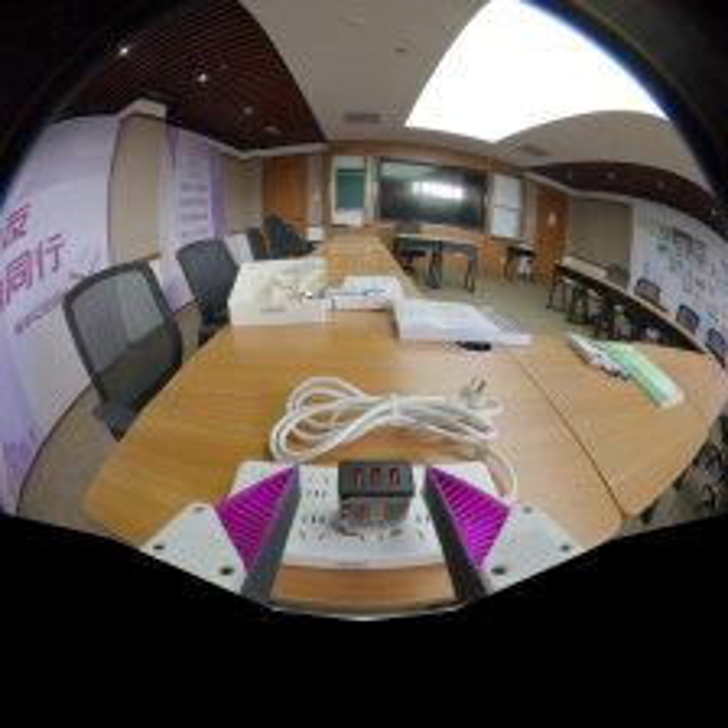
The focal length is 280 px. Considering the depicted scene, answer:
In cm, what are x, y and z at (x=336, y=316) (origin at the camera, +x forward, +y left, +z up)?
(63.5, 6.3, 10.4)

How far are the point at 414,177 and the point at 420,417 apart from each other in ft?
18.855

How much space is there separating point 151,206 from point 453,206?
5.194m

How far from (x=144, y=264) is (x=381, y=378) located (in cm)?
99.2

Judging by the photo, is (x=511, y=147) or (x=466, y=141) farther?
(x=466, y=141)

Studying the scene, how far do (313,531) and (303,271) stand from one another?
585 mm

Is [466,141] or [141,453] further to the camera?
[466,141]

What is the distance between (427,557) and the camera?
0.523ft

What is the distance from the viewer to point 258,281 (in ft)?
2.112

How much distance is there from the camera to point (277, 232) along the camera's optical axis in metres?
2.341

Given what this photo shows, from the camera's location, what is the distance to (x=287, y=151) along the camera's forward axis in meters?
4.286

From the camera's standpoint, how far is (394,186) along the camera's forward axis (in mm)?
4717

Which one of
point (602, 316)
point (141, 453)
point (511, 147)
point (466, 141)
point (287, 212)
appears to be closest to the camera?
point (141, 453)

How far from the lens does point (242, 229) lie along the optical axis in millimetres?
4909

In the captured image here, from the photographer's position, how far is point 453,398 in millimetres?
299

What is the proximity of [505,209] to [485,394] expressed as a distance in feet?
20.585

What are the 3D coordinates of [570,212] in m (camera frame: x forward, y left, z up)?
(4.796, -5.074, 3.695)

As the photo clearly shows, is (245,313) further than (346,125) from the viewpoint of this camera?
No

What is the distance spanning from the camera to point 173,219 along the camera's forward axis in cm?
247.8

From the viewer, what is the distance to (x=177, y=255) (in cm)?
104.2

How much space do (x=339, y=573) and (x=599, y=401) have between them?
46.3 cm

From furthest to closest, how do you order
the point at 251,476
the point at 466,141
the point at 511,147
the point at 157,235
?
1. the point at 466,141
2. the point at 511,147
3. the point at 157,235
4. the point at 251,476

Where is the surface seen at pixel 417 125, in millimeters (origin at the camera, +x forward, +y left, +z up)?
(3162, -825, 3689)
